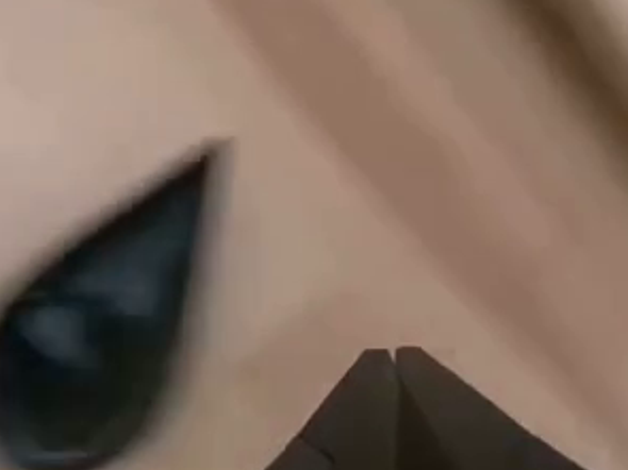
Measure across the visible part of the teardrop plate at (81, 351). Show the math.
Actual size ≈ 4.1 cm
Opposite edges: (25, 286), (181, 328)
Size in pixels = √((181 − 25)² + (328 − 286)²) = 162 px
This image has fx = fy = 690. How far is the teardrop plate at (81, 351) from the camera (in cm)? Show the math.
Distance = focal length × actual size ÷ size in pixels = 690 × 4.1 ÷ 162 = 17.5 cm
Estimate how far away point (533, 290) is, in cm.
22.2
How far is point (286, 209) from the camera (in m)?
0.203
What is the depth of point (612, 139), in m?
0.234
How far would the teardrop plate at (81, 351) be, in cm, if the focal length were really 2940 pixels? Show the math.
Distance = focal length × actual size ÷ size in pixels = 2940 × 4.1 ÷ 162 = 74.4 cm
